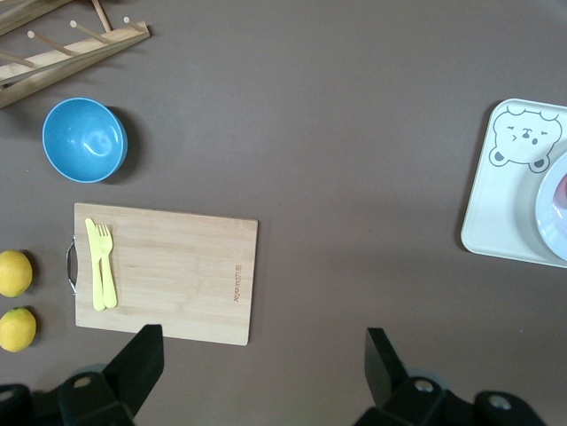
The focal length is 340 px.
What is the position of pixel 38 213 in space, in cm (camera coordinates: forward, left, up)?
(62.8, 45.7, 0.6)

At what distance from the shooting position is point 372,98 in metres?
0.578

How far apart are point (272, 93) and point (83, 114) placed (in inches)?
12.49

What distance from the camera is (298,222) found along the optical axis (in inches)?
24.24

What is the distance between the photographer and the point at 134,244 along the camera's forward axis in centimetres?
61.8

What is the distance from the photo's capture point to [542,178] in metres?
0.586

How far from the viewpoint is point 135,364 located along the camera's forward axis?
0.402ft

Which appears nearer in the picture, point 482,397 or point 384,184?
point 482,397

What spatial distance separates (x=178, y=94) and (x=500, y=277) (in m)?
0.657

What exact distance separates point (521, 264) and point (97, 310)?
0.786 metres

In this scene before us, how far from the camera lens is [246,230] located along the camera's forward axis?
60.7 cm

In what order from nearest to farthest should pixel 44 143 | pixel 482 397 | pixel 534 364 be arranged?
pixel 482 397
pixel 44 143
pixel 534 364

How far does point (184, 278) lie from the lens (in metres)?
0.626

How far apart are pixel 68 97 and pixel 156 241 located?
293 millimetres

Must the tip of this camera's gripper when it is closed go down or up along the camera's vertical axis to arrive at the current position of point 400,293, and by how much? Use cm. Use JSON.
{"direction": "down", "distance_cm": 7.8}

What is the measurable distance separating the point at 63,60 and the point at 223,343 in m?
0.556

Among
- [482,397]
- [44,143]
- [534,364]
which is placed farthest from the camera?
[534,364]

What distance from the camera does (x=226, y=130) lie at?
594 millimetres

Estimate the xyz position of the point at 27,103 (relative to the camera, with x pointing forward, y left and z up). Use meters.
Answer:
(0.598, 0.454, 0.199)

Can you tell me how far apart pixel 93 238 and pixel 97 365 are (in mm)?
262

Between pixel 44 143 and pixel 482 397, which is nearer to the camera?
pixel 482 397

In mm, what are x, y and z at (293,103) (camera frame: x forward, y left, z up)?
(583, -13, 192)

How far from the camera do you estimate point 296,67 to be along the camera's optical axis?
57.4cm

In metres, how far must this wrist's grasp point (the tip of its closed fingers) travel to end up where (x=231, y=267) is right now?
0.465

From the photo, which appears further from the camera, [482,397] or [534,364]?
[534,364]

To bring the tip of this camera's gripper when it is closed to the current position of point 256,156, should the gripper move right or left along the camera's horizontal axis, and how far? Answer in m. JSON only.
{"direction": "left", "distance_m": 0.042}

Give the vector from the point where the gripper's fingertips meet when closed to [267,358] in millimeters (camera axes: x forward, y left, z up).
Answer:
(495, 27, -211)
